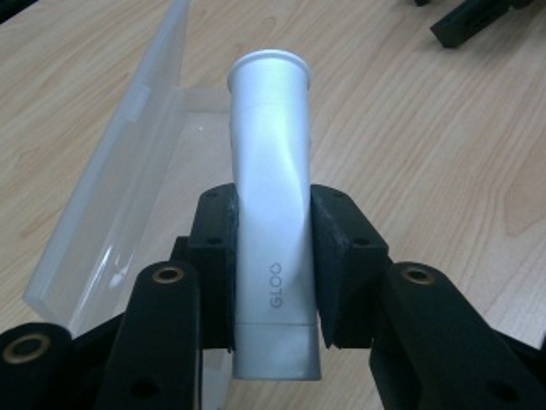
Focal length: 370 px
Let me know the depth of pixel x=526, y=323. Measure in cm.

17.4 centimetres.

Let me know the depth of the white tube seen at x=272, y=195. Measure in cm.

9.6 centimetres.

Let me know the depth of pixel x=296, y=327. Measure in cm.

8.7 centimetres.

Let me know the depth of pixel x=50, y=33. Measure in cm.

33.5 centimetres.

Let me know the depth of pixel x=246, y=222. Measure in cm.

9.5 centimetres.

